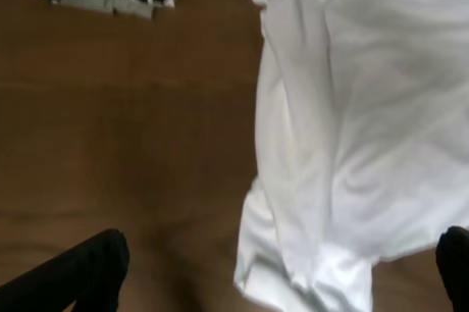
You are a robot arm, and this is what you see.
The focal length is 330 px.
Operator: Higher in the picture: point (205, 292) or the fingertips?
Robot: the fingertips
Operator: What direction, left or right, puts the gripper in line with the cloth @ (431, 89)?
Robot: right
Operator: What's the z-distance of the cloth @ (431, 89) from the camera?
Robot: 430 millimeters
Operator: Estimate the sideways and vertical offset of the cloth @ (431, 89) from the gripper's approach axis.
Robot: right by 192 millimeters, down by 71 millimeters
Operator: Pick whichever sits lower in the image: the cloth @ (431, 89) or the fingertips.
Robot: the fingertips
